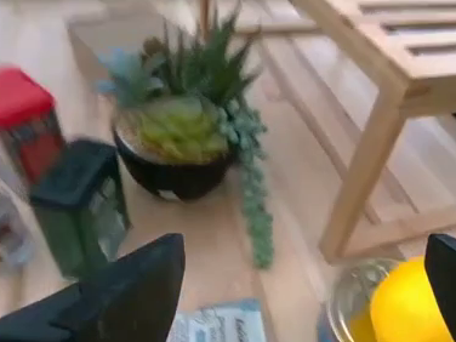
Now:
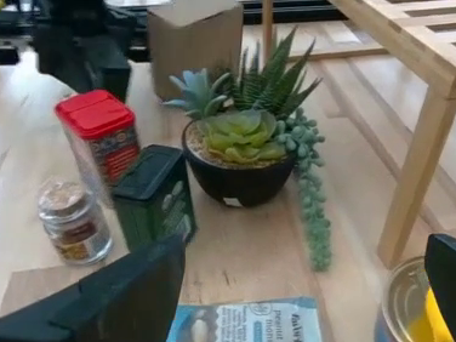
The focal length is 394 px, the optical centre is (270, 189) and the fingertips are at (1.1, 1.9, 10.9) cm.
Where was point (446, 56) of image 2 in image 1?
[401, 64]
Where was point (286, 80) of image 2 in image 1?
[229, 67]
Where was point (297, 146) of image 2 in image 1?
[240, 137]
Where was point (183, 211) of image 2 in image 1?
[115, 210]
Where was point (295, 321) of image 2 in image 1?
[239, 327]
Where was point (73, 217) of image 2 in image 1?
out of view
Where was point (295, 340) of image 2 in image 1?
out of view
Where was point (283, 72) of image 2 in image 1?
[225, 56]
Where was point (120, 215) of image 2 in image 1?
[39, 214]
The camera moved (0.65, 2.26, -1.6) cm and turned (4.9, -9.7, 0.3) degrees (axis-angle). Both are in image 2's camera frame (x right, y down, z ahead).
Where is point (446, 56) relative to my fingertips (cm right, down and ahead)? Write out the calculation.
Same point in image 1: (401, 64)
Lens distortion: small
Corrected for the turn = (401, 64) rotated by (-4.9, 9.7, -0.3) degrees = (475, 92)
Parallax in y = 92 − 56 = 36 px
Pixels from centre = 92 − 189 = -97 px
Depth = (focal length × move down − pixels from centre × move ahead) / parallax = (394 × 2.26 − (-97) × (-1.6)) / 36 = (890.44 − 155.2) / 36 = 735.24 / 36 = 20.4 cm
Right of the camera = (x − centre x) × depth / focal length = (446 − 270) × 20.4 / 394 = 9.1 cm
Down from the camera = (y − centre y) × depth / focal length = (56 − 189) × 20.4 / 394 = -6.9 cm
From the fingertips = (right, down, depth) − fingertips = (9.1, -6.9, 20.4) − (1.1, 1.9, 10.9) = (8.0, -8.8, 9.5) cm
Between the fingers? no
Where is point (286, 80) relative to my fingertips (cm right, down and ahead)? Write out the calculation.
Same point in image 1: (229, 67)
Lens distortion: small
Corrected for the turn = (229, 67) rotated by (-4.9, 9.7, -0.3) degrees = (296, 103)
Parallax in y = 103 − 80 = 23 px
Pixels from centre = 103 − 189 = -86 px
Depth = (focal length × move down − pixels from centre × move ahead) / parallax = (394 × 2.26 − (-86) × (-1.6)) / 23 = (890.44 − 137.6) / 23 = 752.84 / 23 = 32.7 cm
Right of the camera = (x − centre x) × depth / focal length = (286 − 270) × 32.7 / 394 = 1.3 cm
Down from the camera = (y − centre y) × depth / focal length = (80 − 189) × 32.7 / 394 = -9.0 cm
From the fingertips = (right, down, depth) − fingertips = (1.3, -9.0, 32.7) − (1.1, 1.9, 10.9) = (0.2, -10.9, 21.8) cm
Between the fingers? no
